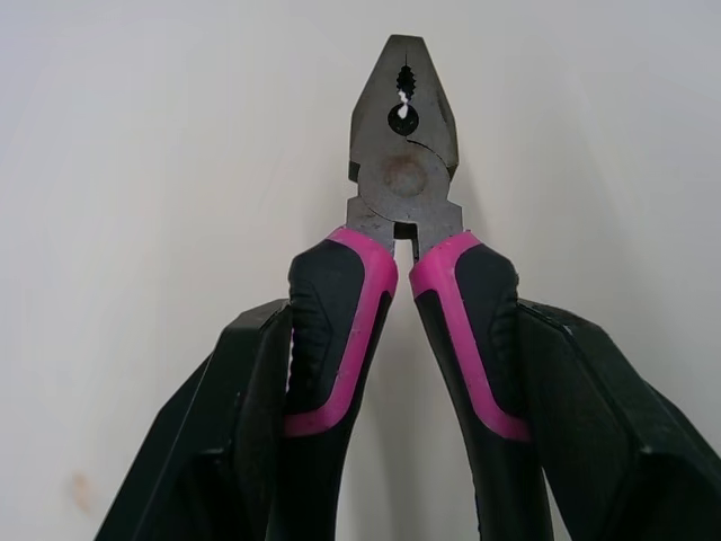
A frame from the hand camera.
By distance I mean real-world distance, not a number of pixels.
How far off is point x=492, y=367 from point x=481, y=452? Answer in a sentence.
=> The vector from point x=481, y=452 to point x=492, y=367 has a length of 1.5 centimetres.
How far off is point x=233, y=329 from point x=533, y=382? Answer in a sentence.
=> The vector from point x=533, y=382 to point x=233, y=329 has a length of 5.2 centimetres.
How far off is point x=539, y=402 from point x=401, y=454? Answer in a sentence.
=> The vector from point x=401, y=454 to point x=539, y=402 has a length of 5.7 centimetres.
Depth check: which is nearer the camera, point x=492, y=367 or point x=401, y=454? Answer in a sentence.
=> Comparing how far point x=492, y=367 and point x=401, y=454 are from the camera, the nearer is point x=492, y=367.
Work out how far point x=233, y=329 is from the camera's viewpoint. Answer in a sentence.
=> The depth of point x=233, y=329 is 7.2 centimetres.
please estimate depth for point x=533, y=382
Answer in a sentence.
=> Point x=533, y=382 appears at a camera distance of 7.7 centimetres.
